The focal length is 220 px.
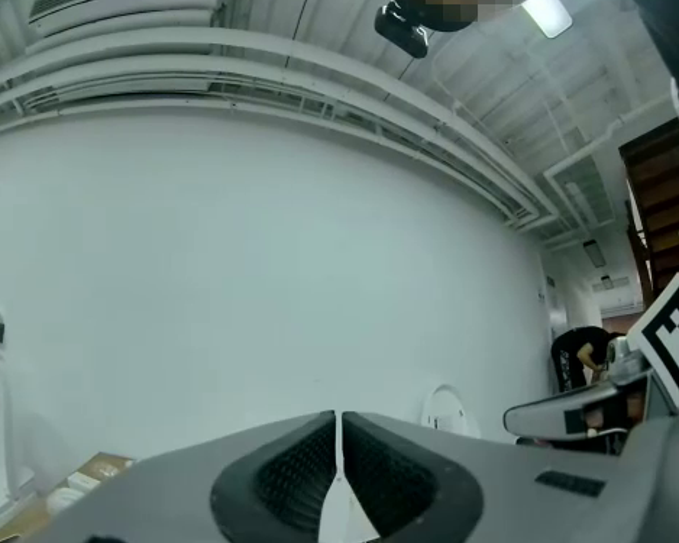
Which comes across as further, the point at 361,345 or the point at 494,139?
the point at 494,139

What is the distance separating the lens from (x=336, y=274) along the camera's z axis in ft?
3.709

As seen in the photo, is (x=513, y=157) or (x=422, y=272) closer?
(x=422, y=272)

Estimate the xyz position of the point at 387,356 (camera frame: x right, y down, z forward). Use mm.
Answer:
(255, 448, 1079)

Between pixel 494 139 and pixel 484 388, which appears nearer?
pixel 484 388

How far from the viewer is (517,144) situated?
158.8cm

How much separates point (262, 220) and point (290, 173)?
0.376 metres

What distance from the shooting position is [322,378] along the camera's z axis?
926 millimetres

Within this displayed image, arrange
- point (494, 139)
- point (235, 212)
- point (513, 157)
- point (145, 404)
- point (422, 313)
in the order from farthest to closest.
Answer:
point (513, 157) > point (494, 139) > point (422, 313) > point (235, 212) > point (145, 404)

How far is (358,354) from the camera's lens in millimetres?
1029

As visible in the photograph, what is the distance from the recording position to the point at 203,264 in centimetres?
90.5

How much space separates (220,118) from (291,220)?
92.9 cm

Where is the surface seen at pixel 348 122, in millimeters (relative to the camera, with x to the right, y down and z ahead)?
(62, -1065, 1430)

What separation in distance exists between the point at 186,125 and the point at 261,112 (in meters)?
0.487

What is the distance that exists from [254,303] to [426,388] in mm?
1054

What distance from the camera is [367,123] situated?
146.1 cm

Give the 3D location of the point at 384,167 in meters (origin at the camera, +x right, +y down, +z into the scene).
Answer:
(0.331, -0.784, 1.568)

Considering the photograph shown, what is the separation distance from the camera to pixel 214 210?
3.300ft

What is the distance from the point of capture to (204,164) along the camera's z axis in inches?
42.04

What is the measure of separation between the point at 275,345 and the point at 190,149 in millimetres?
1212

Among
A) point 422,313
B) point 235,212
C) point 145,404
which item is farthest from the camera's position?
point 422,313

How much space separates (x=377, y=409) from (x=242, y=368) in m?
0.689

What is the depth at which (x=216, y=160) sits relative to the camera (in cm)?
110.1
